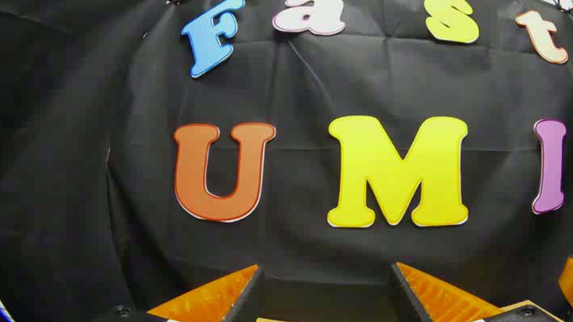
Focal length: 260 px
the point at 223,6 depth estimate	76 centimeters
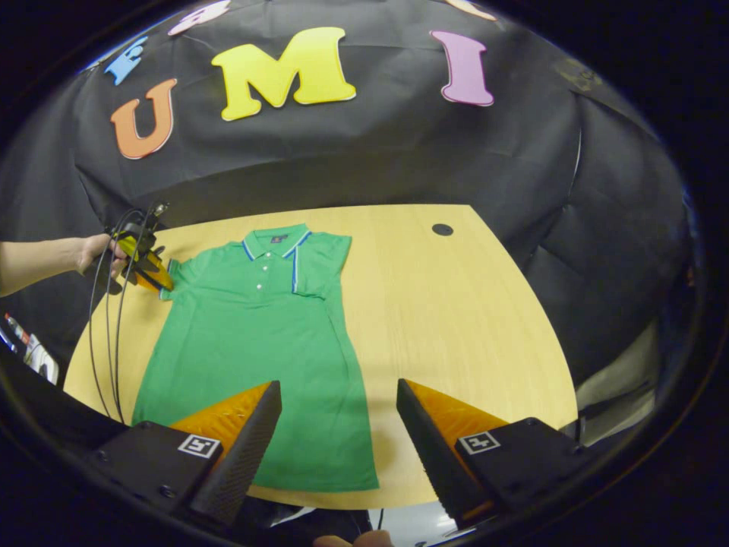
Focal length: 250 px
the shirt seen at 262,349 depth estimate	33 centimeters
